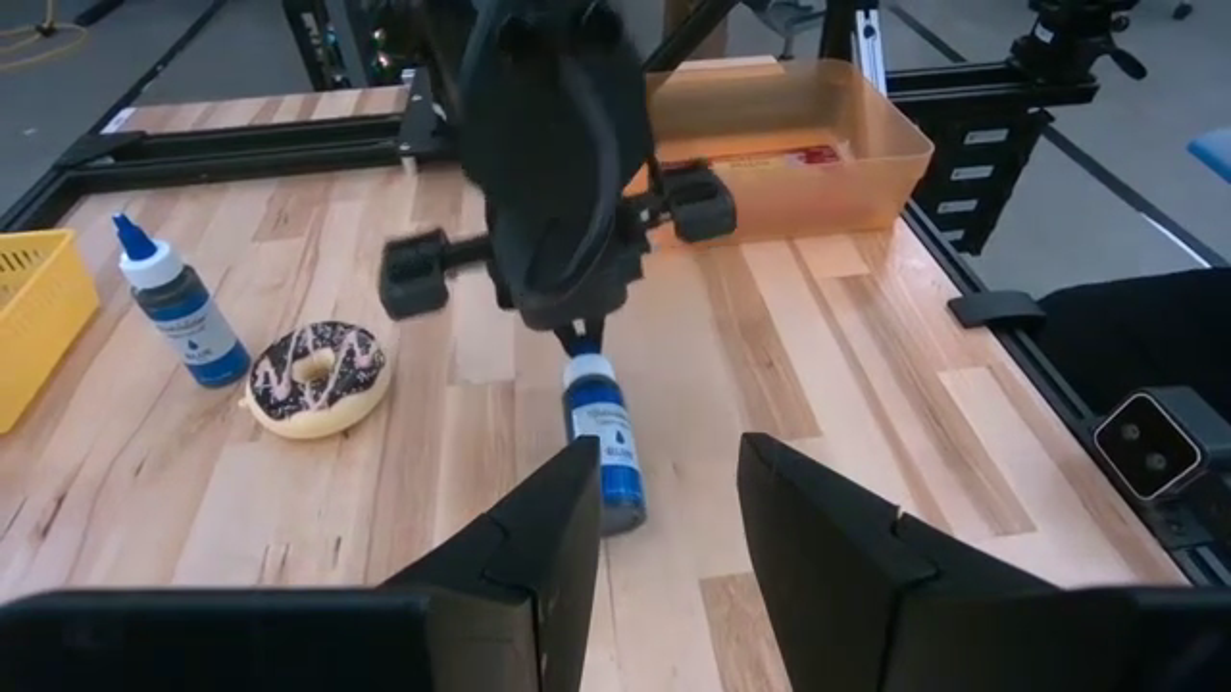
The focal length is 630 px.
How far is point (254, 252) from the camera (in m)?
0.51
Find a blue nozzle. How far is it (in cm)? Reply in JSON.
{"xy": [139, 247], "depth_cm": 34.0}
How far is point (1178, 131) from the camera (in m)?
2.39
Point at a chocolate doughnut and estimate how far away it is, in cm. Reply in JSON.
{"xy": [318, 381], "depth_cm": 36.7}
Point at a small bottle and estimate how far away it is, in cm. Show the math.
Location: (174, 298)
Endpoints: (114, 219), (236, 379)
Apparent size = √((236 − 114)² + (379 − 219)²) = 201 px
True size ≈ 11.7 cm
Depth = focal length × true size / apparent size = 630 × 11.7 / 201 = 36.7 cm
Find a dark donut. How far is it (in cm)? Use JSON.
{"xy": [283, 396], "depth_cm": 35.5}
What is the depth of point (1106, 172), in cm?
220.3
